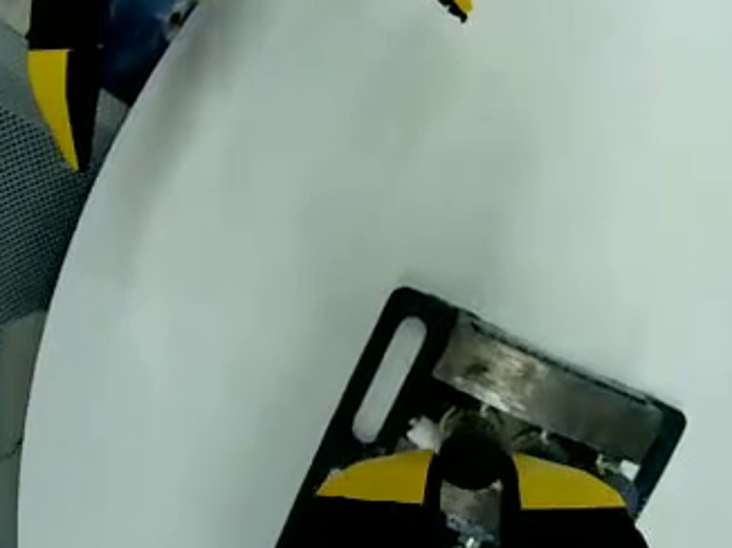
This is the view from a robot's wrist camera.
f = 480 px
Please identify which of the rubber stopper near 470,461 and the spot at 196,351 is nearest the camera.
rubber stopper near 470,461
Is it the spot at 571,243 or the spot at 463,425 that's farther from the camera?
spot at 571,243
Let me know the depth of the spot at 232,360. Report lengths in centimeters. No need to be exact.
21
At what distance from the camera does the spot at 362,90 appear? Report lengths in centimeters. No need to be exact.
21
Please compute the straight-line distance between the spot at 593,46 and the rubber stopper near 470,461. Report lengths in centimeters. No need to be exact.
19
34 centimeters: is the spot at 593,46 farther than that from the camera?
No
